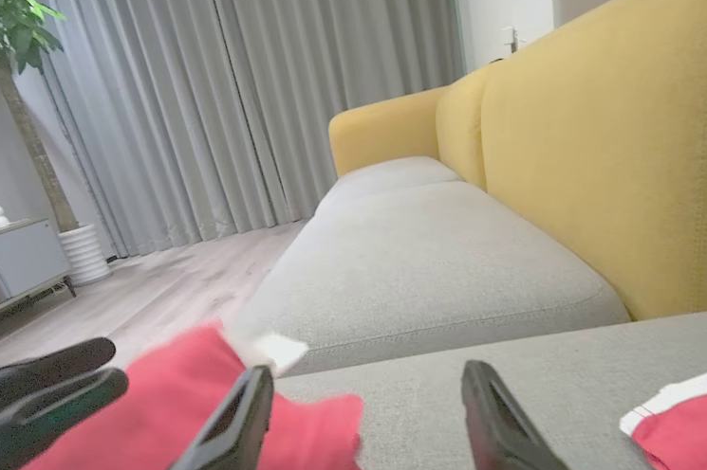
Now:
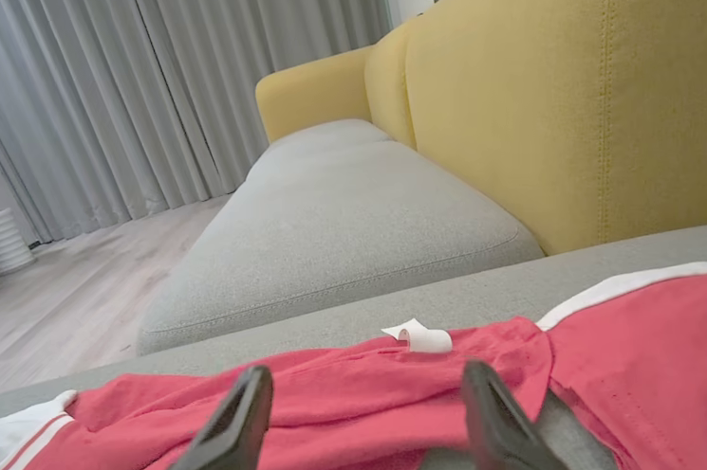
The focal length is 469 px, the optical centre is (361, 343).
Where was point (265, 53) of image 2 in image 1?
[339, 90]
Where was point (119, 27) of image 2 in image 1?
[206, 63]
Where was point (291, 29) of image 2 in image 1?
[367, 69]
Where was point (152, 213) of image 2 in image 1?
[221, 236]
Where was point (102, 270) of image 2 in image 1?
[171, 288]
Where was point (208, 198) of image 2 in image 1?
[274, 225]
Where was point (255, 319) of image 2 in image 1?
[328, 358]
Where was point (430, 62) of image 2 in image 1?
[509, 108]
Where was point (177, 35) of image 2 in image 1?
[259, 72]
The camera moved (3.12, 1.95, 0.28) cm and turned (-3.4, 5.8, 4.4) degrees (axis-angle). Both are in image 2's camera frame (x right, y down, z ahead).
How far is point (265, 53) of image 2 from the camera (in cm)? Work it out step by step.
Same point in image 1: (339, 90)
Lens distortion: small
Corrected for the turn = (339, 90) rotated by (3.4, -5.8, -4.4) degrees = (268, 54)
Parallax in x = 268 - 265 = 3 px, too small to triangulate
Estimated depth ~ 316.7 cm
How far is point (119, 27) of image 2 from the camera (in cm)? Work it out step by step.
Same point in image 1: (206, 63)
Lens distortion: too large to triangulate
Estimated depth ~ 300.2 cm
